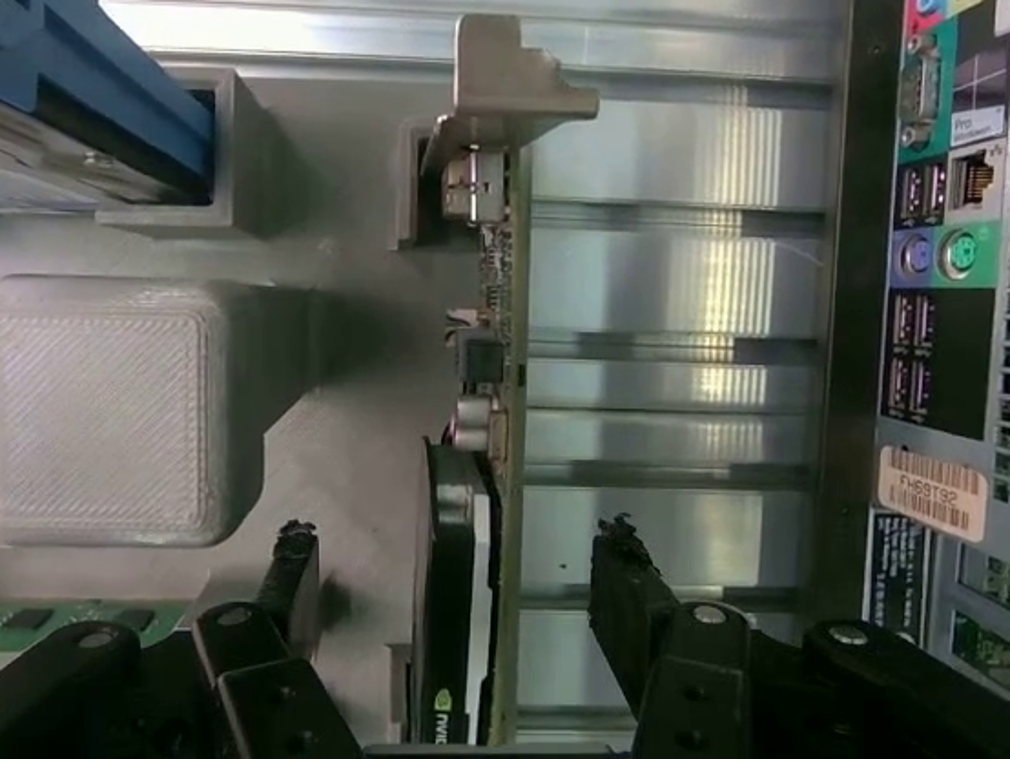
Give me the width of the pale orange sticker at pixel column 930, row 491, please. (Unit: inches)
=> Around 0.7 inches across.
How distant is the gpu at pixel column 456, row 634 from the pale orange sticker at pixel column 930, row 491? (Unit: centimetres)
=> ~13.5 centimetres
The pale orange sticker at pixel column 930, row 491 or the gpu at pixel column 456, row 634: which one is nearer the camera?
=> That's the gpu.
